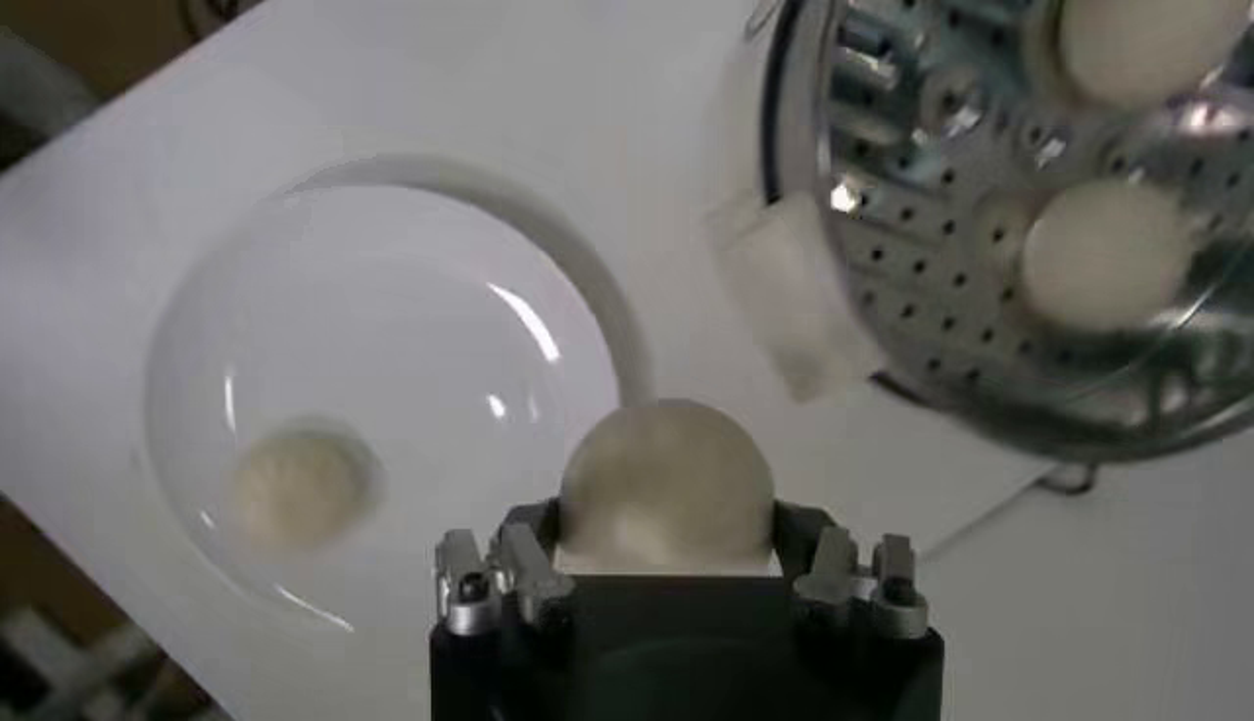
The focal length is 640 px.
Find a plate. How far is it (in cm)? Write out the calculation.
Position in the image: (377, 322)
Edge pixels: (196, 543), (526, 239)
Apparent size = √((526 - 196)² + (543 - 239)²) = 449 px
Physical size ≈ 32.5 cm
Distance from the camera = focal length × physical size / apparent size = 640 × 32.5 / 449 = 46.3 cm
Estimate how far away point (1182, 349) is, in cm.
34.0
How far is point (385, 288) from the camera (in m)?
0.438
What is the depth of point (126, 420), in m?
0.439
